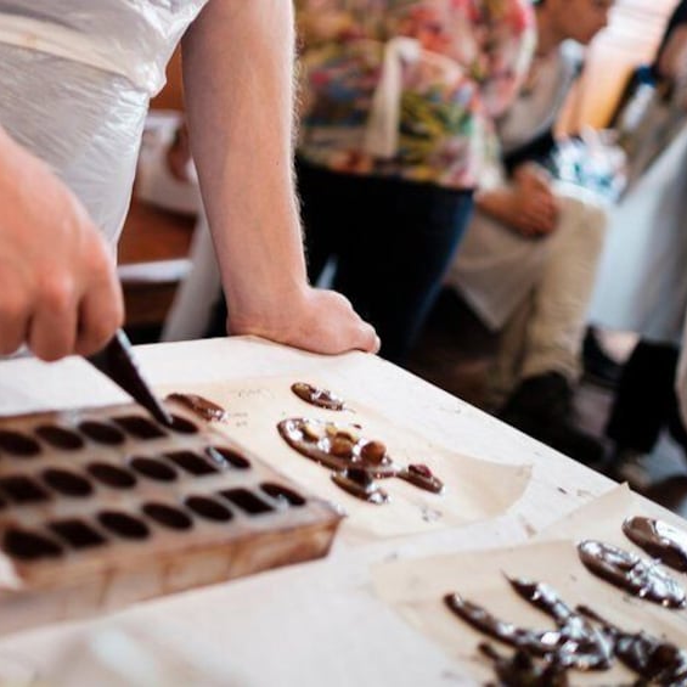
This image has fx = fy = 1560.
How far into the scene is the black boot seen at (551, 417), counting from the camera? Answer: 96.1 in
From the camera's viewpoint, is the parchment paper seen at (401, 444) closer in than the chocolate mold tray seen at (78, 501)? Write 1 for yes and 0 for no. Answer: 0
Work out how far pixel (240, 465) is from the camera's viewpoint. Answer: 31.3 in
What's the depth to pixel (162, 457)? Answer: 30.4 in
